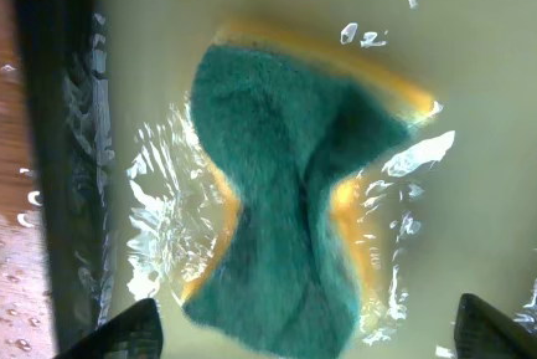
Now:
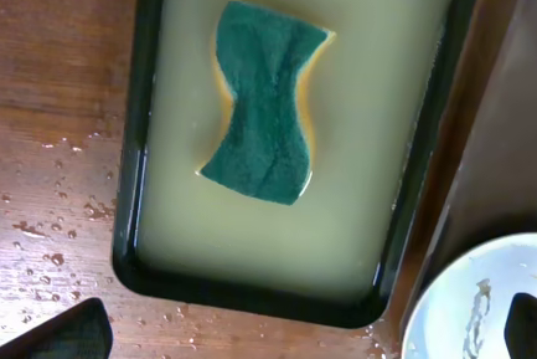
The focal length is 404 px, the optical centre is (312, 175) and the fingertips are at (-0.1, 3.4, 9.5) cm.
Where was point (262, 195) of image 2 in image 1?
[281, 351]
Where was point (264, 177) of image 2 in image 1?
[285, 327]
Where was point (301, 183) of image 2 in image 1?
[346, 337]
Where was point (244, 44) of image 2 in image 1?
[248, 131]
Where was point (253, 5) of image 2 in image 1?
[264, 51]
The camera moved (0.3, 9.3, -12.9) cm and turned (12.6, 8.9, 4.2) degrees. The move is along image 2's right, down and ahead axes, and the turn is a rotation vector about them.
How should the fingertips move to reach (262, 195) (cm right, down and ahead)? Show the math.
Match in image 1: (281, 351)
Lens distortion: small
Without the rotation = (281, 351) rotated by (-12.6, -8.9, -4.2) degrees = (226, 481)
Disparity in y = 481 - 195 = 286 px
Pixels from centre = 481 - 175 = 306 px
Depth = (focal length * move down - pixels from centre * move ahead) / disparity = (404 * 9.3 - 306 * (-12.9)) / 286 = (3757.2 - (-3947.4)) / 286 = 7704.6 / 286 = 26.9 cm
Right of the camera = (x - centre x) * depth / focal length = (262 - 312) * 26.9 / 404 = -3.3 cm
Down from the camera = (y - centre y) * depth / focal length = (195 - 175) * 26.9 / 404 = 1.3 cm
Offset = (right, down, depth) - fingertips = (-3.3, 1.3, 26.9) - (-0.1, 3.4, 9.5) = (-3.2, -2.1, 17.4) cm
Would the fingertips close on that exact spot? no
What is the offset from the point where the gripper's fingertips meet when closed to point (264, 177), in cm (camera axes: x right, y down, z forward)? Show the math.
Match in image 1: (285, 327)
Lens distortion: small
Without the rotation = (285, 327) rotated by (-12.6, -8.9, -4.2) degrees = (230, 449)
Disparity in y = 449 - 177 = 272 px
Pixels from centre = 449 - 175 = 274 px
Depth = (focal length * move down - pixels from centre * move ahead) / disparity = (404 * 9.3 - 274 * (-12.9)) / 272 = (3757.2 - (-3534.6)) / 272 = 7291.8 / 272 = 26.8 cm
Right of the camera = (x - centre x) * depth / focal length = (264 - 312) * 26.8 / 404 = -3.2 cm
Down from the camera = (y - centre y) * depth / focal length = (177 - 175) * 26.8 / 404 = 0.1 cm
Offset = (right, down, depth) - fingertips = (-3.2, 0.1, 26.8) - (-0.1, 3.4, 9.5) = (-3.1, -3.3, 17.3) cm
Would the fingertips close on that exact spot? no
